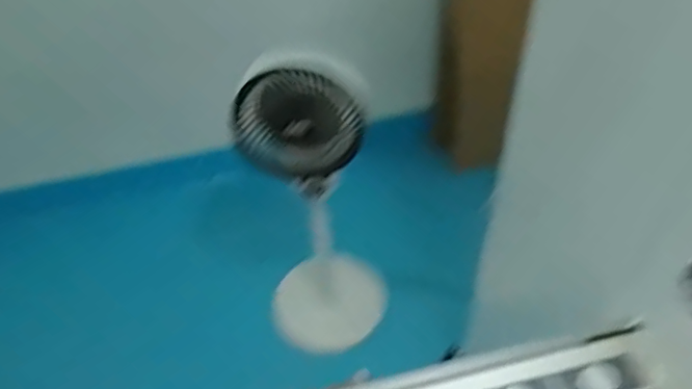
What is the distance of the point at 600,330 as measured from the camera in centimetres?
72.4

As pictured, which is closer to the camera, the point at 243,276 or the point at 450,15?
the point at 243,276

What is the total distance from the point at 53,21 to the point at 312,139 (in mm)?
786

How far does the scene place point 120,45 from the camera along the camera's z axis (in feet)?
1.538

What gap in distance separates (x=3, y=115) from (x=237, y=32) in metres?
0.255

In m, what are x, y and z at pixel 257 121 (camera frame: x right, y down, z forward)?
(-0.154, -0.127, 1.077)

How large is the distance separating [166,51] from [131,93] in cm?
6.0

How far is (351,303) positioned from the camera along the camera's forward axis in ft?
5.593

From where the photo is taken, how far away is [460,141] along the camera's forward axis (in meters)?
1.831

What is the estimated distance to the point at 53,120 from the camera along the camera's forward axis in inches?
21.18

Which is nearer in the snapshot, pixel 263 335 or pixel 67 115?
pixel 67 115

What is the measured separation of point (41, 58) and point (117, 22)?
0.056m

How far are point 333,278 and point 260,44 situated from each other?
43.15 inches

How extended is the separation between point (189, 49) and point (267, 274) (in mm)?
597

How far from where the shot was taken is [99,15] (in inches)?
15.44

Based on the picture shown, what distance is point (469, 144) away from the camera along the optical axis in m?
1.846

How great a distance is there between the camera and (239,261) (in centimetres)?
110.1

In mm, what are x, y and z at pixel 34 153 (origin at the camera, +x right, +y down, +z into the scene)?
(-296, -39, 591)

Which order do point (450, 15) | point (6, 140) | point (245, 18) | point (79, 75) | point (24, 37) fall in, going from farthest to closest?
point (450, 15) > point (245, 18) > point (6, 140) > point (79, 75) > point (24, 37)

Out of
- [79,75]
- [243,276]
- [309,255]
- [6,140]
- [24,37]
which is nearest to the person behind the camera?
[24,37]

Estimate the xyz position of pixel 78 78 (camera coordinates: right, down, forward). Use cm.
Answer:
(-20.5, -8.9, 47.5)

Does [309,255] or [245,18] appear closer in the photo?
[245,18]

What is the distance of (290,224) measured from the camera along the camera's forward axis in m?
1.087
